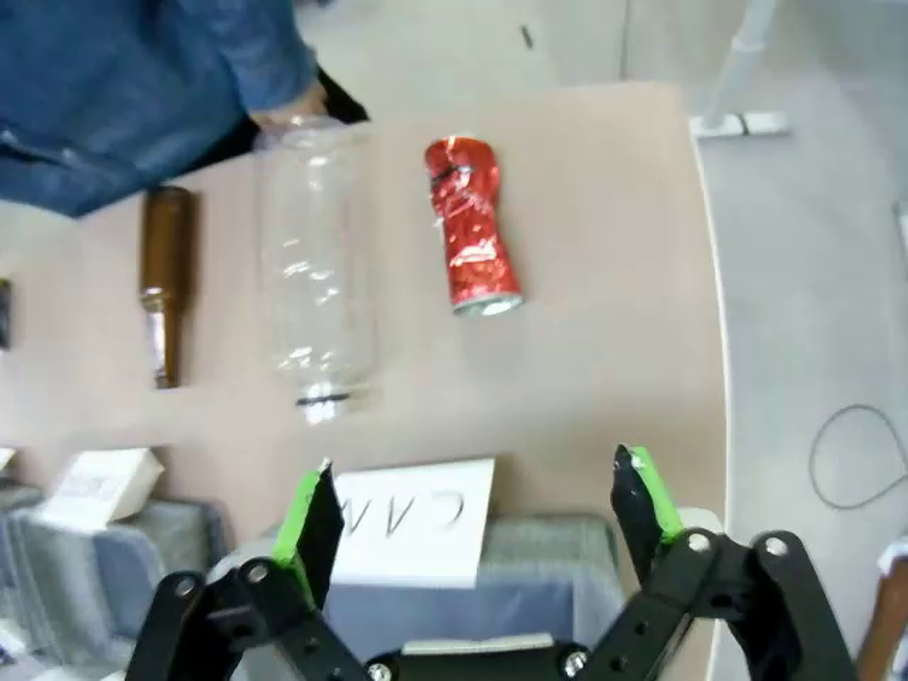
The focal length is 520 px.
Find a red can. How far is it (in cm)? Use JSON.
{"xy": [473, 223], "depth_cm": 35.4}
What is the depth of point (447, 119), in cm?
39.8
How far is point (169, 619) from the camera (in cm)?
7.5
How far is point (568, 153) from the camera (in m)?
0.37
